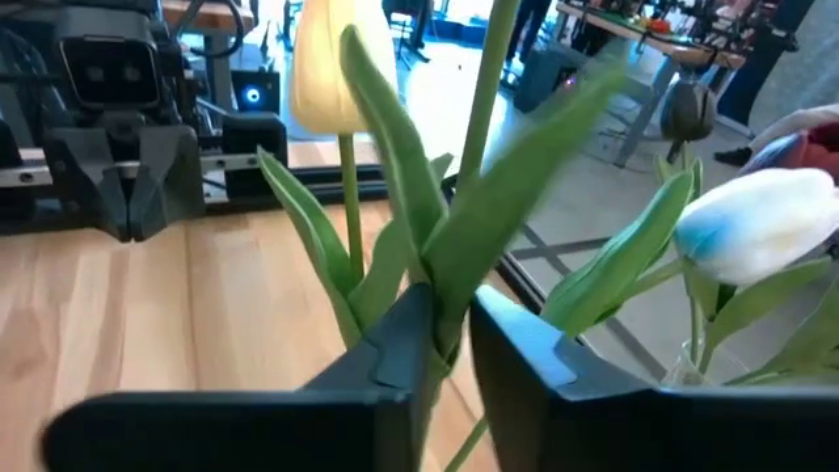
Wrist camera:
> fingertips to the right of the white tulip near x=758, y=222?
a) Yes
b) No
b
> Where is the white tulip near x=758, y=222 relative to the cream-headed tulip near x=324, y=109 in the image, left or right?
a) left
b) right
b
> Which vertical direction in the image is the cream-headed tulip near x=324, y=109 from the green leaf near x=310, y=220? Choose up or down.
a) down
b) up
b
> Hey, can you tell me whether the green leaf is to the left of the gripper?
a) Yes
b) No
a
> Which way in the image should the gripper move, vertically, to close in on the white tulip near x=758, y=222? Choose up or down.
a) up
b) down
a
